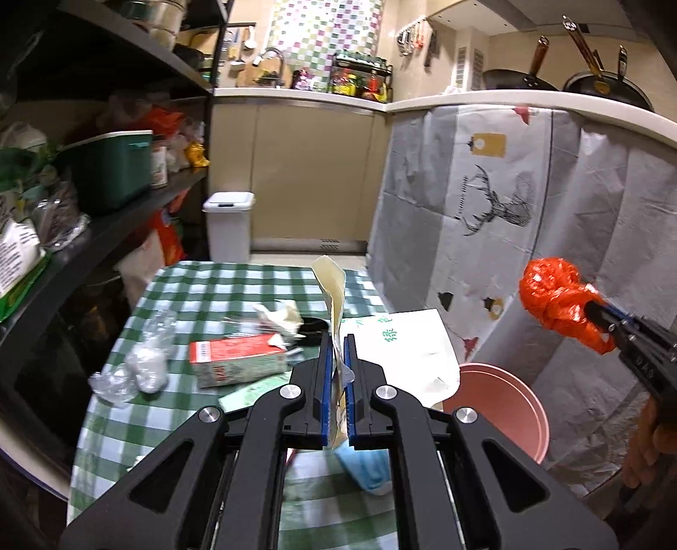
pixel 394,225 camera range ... 101.9 cm
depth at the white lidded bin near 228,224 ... 93.3 cm
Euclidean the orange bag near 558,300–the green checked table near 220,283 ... 54.0 cm
